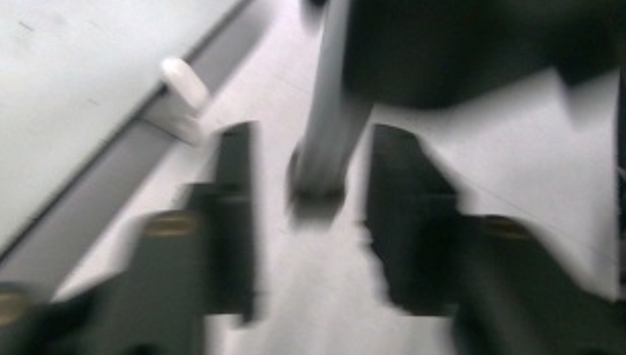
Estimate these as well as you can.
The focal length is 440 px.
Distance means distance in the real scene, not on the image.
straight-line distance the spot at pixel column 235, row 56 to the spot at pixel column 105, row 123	10.3 cm
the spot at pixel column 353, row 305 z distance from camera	17.7 cm
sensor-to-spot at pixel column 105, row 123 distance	15.0 cm
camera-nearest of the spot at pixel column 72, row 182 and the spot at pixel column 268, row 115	the spot at pixel column 72, row 182
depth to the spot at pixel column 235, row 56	23.7 cm
